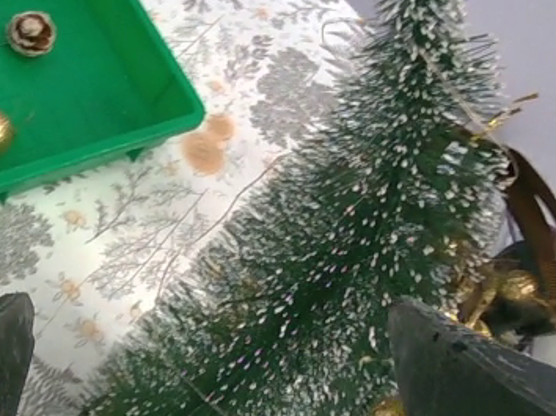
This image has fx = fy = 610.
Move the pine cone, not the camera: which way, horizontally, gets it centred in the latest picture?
right
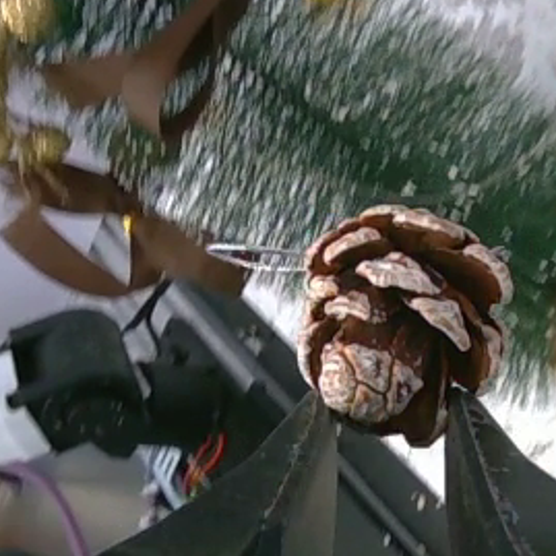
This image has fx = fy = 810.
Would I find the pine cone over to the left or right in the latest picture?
right
